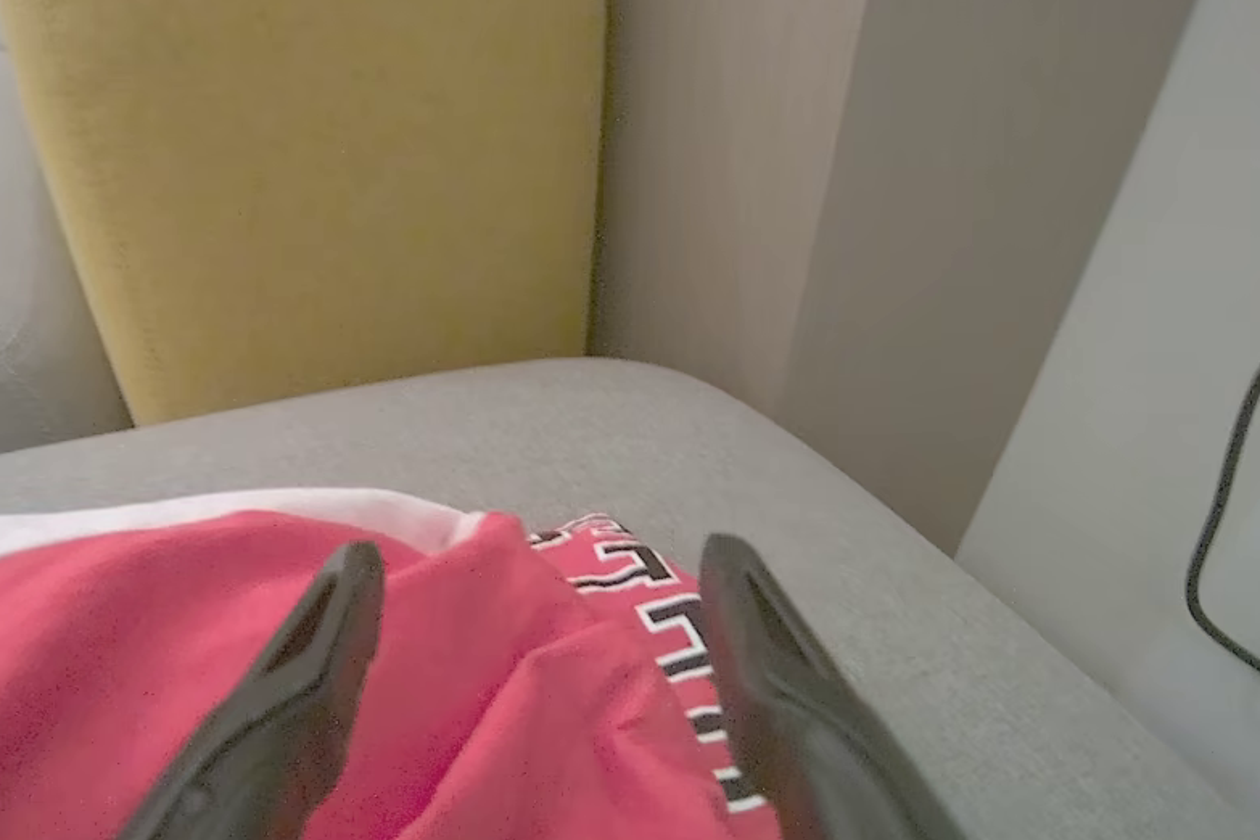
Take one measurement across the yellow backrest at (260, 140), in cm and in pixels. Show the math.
Real size ≈ 29.2 cm
Edges: (36, 140), (599, 140)
Apparent size = 599 - 36 = 563 px
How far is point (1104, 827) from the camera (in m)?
0.202
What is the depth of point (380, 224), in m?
0.430
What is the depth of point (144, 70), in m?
0.359
